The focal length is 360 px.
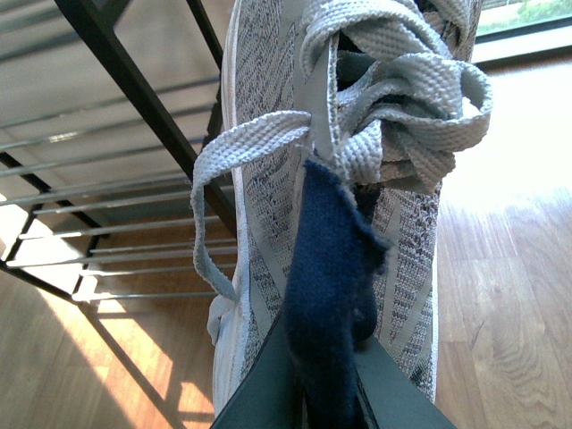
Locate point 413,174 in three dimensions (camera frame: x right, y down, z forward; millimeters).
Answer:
(27, -9, 75)

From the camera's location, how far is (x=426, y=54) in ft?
0.22

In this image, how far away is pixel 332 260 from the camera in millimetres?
60

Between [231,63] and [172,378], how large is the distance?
65.5cm

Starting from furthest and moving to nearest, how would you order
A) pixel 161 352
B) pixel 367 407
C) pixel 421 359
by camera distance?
pixel 161 352 → pixel 421 359 → pixel 367 407

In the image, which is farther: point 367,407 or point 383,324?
point 383,324

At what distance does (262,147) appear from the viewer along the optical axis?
0.247 ft

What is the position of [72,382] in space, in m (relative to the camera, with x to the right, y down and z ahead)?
(-0.423, 0.324, 0.698)

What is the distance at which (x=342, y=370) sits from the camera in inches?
2.38

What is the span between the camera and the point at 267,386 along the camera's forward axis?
0.06 metres

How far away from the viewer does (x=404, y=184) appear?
0.08 metres

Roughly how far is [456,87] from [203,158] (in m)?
0.05

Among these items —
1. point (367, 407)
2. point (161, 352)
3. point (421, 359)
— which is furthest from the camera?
point (161, 352)

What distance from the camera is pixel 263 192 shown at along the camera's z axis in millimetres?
116

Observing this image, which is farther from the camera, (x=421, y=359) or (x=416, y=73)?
(x=421, y=359)

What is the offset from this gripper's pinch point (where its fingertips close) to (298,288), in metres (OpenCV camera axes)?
(-0.006, -0.011, -0.039)

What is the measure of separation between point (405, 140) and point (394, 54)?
18 millimetres

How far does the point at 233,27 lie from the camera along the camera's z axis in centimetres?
14.5

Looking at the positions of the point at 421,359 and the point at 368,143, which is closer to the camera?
the point at 368,143

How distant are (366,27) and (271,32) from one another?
77mm

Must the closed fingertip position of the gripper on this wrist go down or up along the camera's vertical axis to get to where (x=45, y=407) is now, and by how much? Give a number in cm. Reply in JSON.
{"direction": "down", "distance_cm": 34.3}

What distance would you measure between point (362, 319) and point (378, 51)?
54 millimetres

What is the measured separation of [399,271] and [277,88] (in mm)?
79

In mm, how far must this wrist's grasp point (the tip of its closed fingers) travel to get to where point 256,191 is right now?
40

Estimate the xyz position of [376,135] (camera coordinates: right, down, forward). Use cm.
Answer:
(1.7, -1.5, 6.5)

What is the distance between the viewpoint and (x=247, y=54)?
143 millimetres

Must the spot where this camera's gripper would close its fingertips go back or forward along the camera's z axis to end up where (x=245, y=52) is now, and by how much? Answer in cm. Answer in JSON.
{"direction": "forward", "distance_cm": 4.2}
